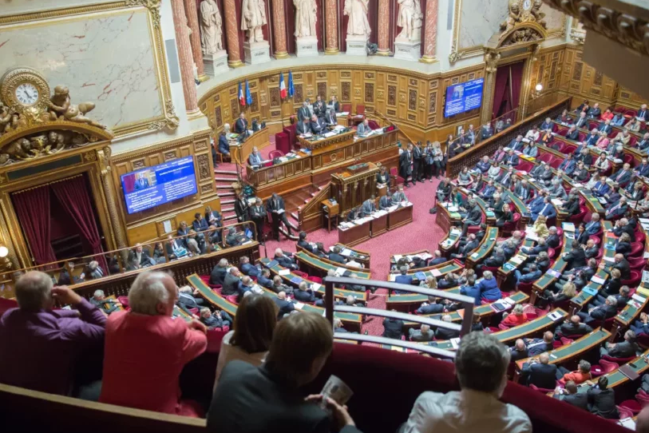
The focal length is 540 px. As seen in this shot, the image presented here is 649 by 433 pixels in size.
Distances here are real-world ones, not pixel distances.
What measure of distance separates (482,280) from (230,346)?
8.71 meters

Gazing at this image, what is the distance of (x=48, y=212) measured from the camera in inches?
454

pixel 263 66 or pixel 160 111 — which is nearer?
pixel 160 111

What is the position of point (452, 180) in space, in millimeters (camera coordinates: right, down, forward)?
(3941, -1123, 16631)

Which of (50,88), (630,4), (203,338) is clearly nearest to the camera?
(630,4)

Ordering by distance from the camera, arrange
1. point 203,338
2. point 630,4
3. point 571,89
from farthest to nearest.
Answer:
point 571,89 > point 203,338 > point 630,4

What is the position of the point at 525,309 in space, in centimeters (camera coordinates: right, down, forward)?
(368, 170, 990)

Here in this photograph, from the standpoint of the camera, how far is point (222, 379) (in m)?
2.29

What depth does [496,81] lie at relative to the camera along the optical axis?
1930 cm

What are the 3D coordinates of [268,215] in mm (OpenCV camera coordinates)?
(-1496, -33, 14351)

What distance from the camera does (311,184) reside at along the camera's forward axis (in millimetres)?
15615

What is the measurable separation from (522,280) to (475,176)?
18.5 feet

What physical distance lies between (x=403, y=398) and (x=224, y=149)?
46.6ft

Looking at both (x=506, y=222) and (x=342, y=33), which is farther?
(x=342, y=33)

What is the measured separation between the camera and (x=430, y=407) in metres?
2.43

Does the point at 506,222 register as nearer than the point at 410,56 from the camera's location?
Yes

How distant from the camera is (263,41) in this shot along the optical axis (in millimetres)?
18211

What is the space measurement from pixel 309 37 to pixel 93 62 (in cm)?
920

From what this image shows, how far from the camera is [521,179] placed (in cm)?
1498

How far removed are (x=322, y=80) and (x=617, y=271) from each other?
12.1m

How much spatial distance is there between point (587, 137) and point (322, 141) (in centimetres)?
848

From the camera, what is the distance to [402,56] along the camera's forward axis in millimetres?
18237

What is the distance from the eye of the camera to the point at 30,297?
3083 mm
